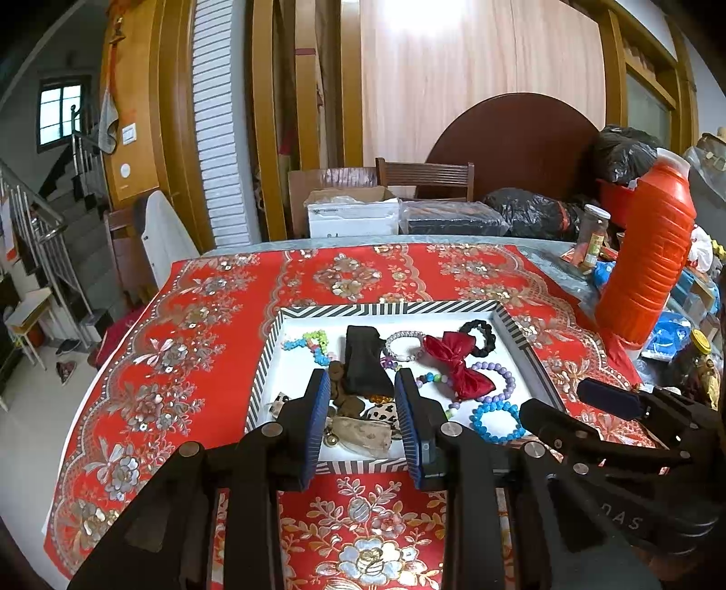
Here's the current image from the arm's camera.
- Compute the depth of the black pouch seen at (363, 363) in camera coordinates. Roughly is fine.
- Around 29 cm.
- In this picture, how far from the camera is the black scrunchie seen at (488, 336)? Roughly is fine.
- Close to 37 cm.
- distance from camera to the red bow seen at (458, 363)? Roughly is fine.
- 31 cm, roughly.
